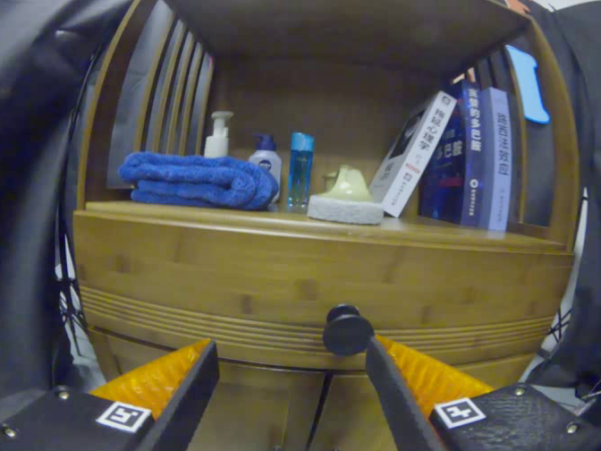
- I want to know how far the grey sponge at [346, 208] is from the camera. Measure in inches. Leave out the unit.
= 10.1
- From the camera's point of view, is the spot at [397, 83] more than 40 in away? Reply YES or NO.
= NO
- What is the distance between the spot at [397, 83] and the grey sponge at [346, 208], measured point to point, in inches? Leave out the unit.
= 19.3
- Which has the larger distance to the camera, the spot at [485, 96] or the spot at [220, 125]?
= spot at [220, 125]
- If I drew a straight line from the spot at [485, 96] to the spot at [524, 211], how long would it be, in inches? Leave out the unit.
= 8.4
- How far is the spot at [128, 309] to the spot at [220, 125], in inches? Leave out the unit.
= 16.0
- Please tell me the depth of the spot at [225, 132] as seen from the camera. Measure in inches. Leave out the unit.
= 20.2
